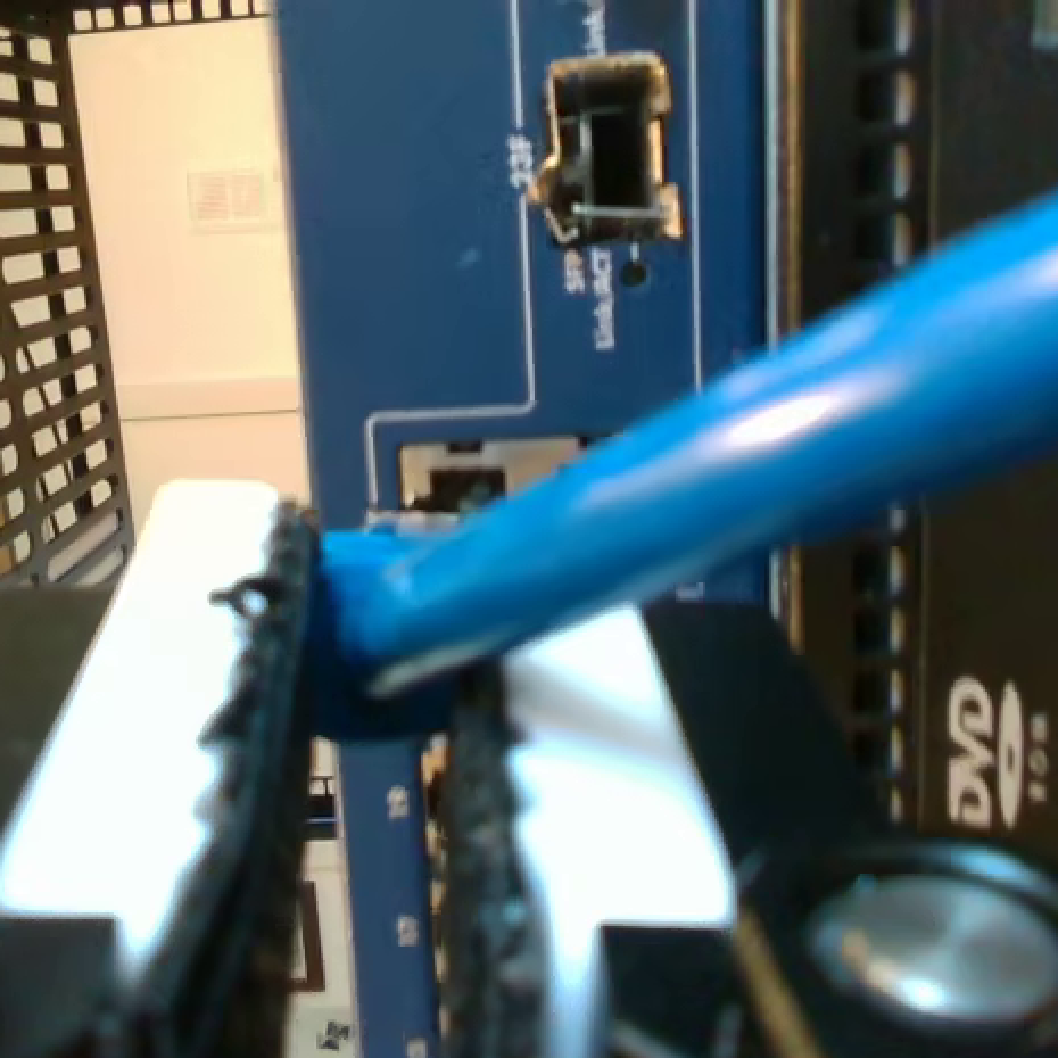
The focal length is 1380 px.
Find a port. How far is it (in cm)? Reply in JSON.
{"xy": [599, 187], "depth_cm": 12.6}
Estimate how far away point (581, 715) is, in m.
0.081
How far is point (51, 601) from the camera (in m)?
0.092
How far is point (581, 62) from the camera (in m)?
0.124
